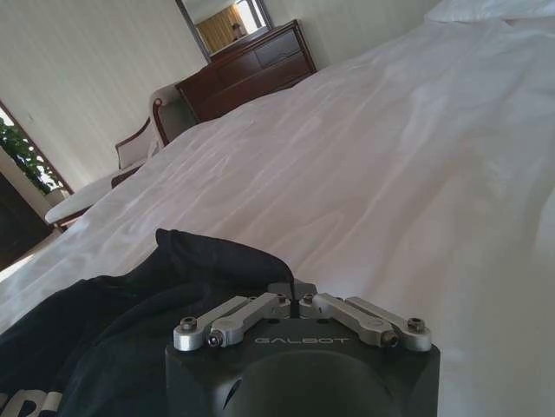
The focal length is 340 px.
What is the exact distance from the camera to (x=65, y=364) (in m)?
0.307

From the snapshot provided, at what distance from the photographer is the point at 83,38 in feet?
10.518

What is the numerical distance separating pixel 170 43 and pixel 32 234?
2.982m

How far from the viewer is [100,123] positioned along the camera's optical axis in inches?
141.68

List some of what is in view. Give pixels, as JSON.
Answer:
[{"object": "shirt", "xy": [129, 305]}]

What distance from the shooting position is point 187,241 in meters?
0.323

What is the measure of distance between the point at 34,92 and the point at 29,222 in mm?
1656

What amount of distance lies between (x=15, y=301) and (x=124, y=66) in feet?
10.880

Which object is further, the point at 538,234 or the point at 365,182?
the point at 365,182

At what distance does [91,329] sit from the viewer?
1.113ft

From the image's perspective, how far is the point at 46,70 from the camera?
3.386 meters

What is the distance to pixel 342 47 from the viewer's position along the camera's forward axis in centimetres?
299.4

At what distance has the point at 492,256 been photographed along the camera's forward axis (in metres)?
0.220

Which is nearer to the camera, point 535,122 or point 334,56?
point 535,122

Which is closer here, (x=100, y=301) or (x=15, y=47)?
(x=100, y=301)

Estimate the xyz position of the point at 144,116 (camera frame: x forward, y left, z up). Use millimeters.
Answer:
(3506, 1339, 977)

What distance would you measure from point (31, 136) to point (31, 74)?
27.38 inches

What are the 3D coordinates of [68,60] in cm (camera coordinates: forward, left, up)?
(331.8, 202.0, 148.8)
